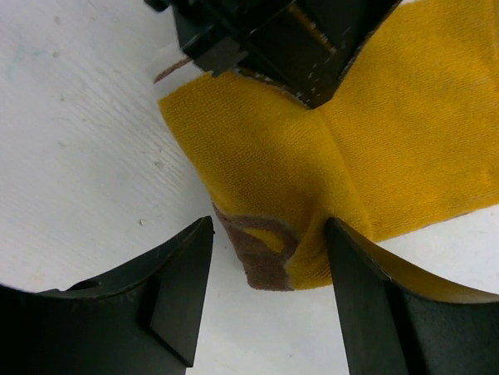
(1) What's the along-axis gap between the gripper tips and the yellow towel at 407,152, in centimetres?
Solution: Approximately 4 centimetres
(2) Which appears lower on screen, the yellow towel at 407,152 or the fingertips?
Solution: The fingertips
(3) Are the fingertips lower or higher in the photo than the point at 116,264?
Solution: Higher
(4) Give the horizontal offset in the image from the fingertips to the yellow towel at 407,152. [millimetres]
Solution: Right by 73 millimetres
